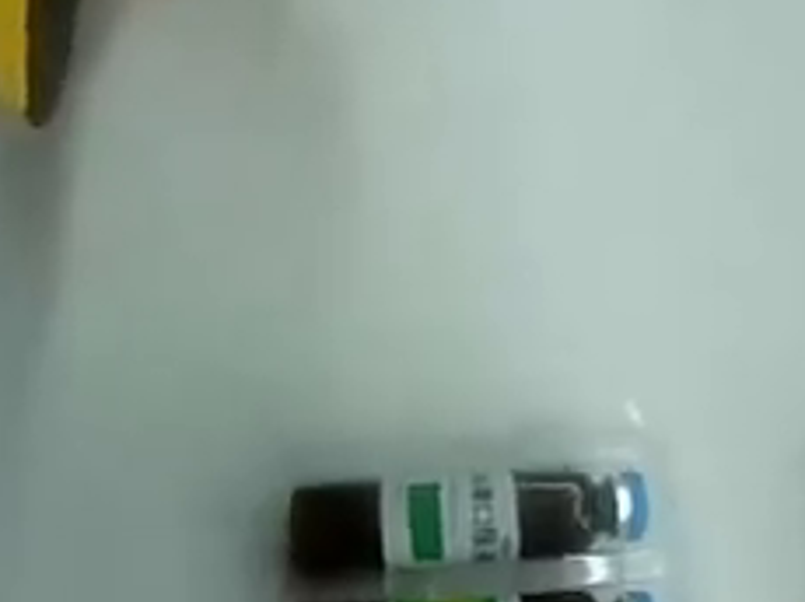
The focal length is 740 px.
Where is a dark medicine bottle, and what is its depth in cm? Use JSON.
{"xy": [463, 516], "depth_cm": 13.9}
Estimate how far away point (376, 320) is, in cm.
17.6
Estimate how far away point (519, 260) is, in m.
0.185
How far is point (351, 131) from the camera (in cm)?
19.9
